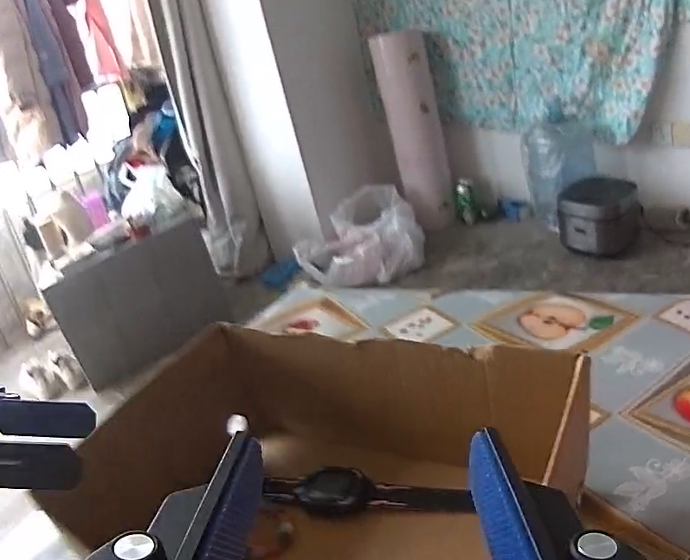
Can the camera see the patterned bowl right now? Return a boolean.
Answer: False
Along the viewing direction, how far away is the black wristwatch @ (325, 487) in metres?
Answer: Approx. 0.4 m
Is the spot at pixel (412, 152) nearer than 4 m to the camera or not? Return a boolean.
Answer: True
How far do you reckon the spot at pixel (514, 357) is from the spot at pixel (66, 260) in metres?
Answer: Approx. 1.6 m
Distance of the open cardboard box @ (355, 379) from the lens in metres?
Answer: Approx. 0.4 m
